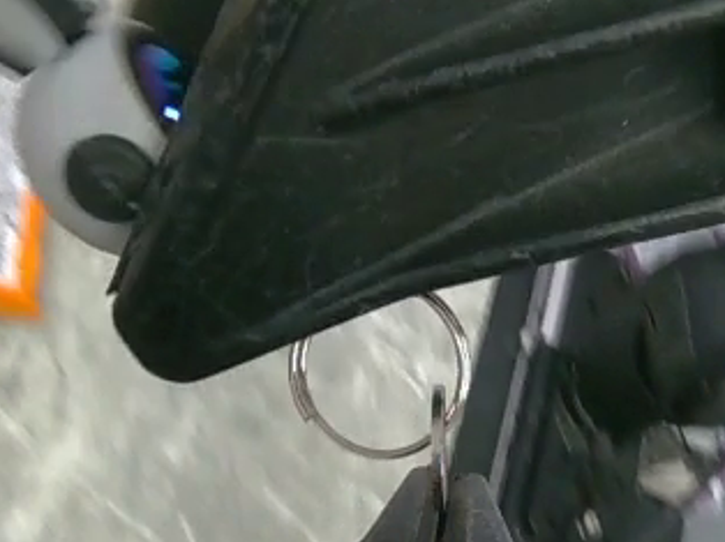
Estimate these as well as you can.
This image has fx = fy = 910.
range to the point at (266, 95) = 9 centimetres.
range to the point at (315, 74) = 9 centimetres.
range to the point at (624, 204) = 10 centimetres.
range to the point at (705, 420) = 42 centimetres.
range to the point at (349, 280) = 10 centimetres.
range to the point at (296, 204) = 9 centimetres.
